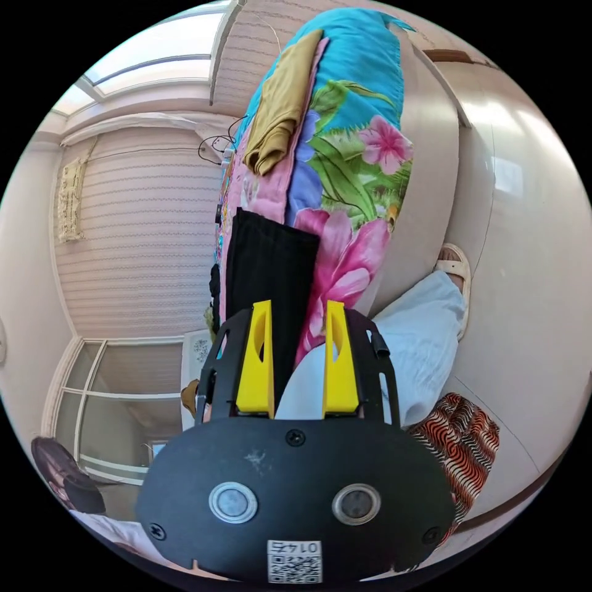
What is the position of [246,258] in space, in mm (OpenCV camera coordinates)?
(-140, -122, 450)

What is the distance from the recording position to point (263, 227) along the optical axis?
35.4cm

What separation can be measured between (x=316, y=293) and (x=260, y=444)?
10.25 inches

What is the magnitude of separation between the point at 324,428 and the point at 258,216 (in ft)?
1.374

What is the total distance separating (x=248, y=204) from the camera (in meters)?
0.473

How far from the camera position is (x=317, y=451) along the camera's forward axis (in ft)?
0.132

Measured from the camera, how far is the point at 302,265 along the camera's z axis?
11.10 inches

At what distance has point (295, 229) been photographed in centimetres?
27.0

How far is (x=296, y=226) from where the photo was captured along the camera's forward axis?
279 millimetres

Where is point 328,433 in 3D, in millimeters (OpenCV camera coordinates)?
(10, 41, 45)

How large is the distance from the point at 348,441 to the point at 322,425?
0.033 feet

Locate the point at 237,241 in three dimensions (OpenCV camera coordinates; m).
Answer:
(-0.187, -0.190, 0.496)

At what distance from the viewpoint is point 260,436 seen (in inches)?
1.73

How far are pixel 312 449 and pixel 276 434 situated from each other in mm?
12

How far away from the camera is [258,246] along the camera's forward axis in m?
0.386

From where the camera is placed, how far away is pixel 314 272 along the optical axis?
29.3cm

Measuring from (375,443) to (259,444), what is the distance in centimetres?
3.6
